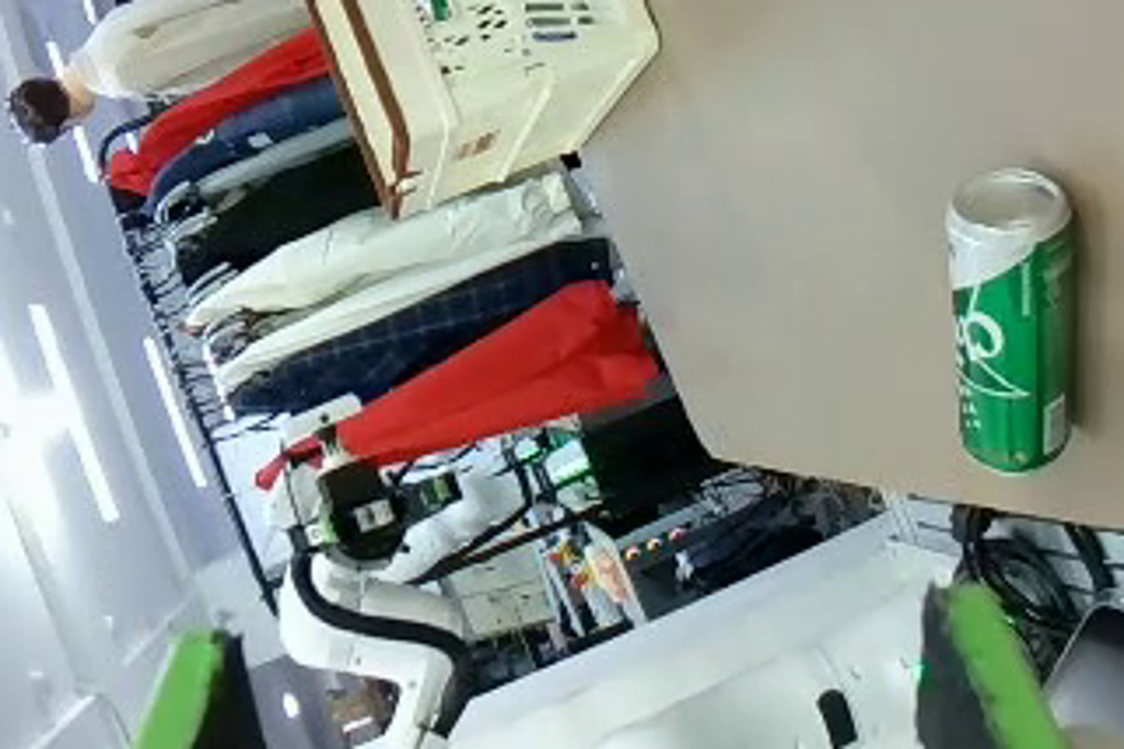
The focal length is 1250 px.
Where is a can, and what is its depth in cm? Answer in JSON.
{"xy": [1010, 222], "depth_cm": 51.7}
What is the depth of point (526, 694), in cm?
218.5
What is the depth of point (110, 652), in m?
4.812
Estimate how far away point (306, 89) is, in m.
2.335
